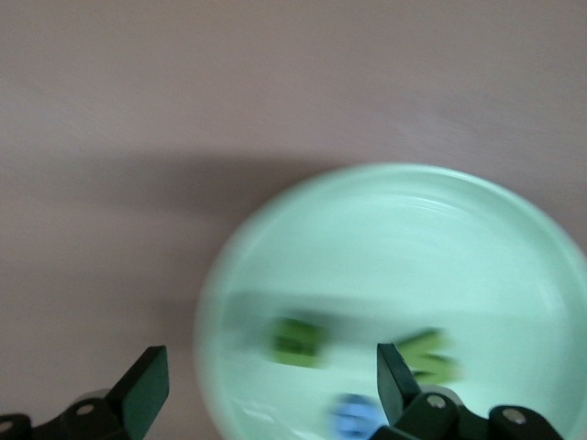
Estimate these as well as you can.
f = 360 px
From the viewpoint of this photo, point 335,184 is 0.18 m away.
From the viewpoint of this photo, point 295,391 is 0.21 m away.
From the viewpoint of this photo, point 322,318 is 0.20 m away.
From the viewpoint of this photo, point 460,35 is 0.18 m away.
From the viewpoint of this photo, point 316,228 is 0.19 m away.
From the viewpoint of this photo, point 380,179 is 0.18 m away.
